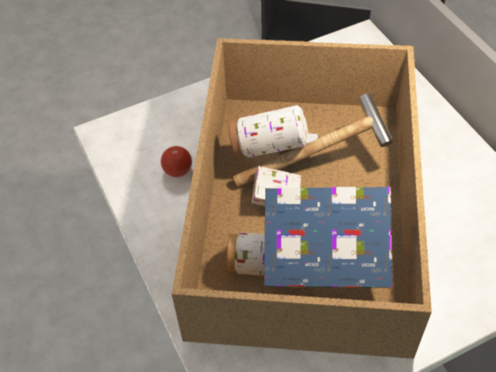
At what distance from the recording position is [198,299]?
110.8 centimetres

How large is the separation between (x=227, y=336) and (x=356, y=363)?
22.5 cm

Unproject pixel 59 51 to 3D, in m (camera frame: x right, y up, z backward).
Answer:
(-0.820, 0.584, -3.073)

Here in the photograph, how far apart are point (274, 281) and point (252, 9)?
2.23m

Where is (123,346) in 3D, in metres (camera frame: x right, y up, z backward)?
(-0.391, -0.503, -2.222)

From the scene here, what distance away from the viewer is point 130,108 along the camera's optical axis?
158.6 cm

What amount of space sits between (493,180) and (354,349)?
487mm

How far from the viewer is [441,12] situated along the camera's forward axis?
148.1 centimetres

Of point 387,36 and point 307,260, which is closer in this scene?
point 307,260

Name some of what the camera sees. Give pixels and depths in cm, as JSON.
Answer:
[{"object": "box", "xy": [328, 237], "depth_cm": 119.0}, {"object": "hammer", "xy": [327, 141], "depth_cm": 140.0}]

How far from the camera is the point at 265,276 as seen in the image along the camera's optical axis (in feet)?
3.92

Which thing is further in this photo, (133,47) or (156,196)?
(133,47)

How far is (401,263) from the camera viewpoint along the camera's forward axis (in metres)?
1.32

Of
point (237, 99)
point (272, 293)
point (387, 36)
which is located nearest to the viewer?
point (272, 293)

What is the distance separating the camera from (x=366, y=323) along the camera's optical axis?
3.672 feet

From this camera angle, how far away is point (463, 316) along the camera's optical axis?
1250 mm

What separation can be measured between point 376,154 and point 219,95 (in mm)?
349

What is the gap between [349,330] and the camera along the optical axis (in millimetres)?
1144
